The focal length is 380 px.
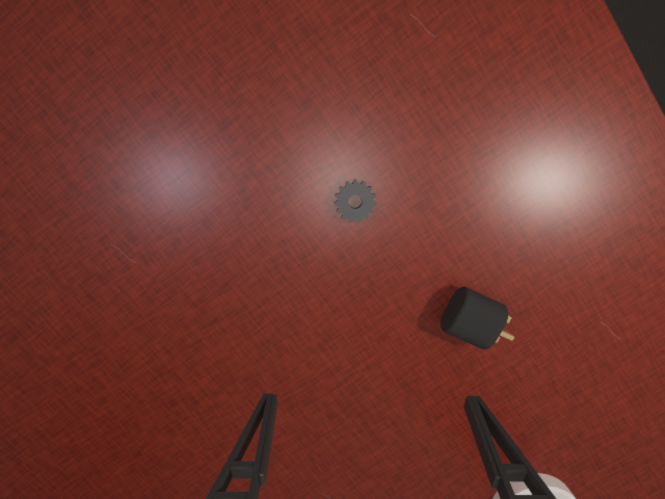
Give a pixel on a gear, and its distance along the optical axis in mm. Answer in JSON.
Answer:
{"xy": [362, 208], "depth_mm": 340}

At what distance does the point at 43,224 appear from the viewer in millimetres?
354

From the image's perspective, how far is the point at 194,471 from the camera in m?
0.406

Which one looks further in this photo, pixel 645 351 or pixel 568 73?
pixel 645 351

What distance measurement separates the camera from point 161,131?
0.337m

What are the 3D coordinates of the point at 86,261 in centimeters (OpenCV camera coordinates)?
(-23.1, 1.1, 36.1)

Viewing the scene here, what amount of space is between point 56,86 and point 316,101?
0.224 meters

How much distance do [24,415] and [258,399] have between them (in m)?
0.241

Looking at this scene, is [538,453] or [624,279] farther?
[538,453]

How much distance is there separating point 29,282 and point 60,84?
0.606ft

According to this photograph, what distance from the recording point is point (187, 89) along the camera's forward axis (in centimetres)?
33.0

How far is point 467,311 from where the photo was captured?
33.6 centimetres

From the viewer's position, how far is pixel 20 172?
34.5cm

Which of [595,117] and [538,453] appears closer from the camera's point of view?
[595,117]

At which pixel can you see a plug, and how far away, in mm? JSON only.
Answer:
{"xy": [475, 318], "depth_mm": 337}

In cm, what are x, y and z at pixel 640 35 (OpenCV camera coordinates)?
(83.0, -57.5, 103.3)

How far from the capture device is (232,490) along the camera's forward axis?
410mm

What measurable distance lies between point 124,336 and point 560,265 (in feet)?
1.393

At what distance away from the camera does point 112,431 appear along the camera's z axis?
397 mm
